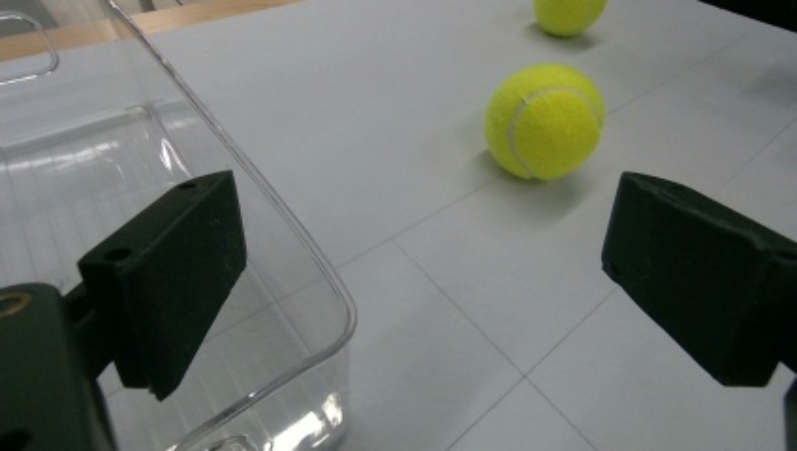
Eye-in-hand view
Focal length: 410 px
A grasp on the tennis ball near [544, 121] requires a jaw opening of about 6 centimeters.
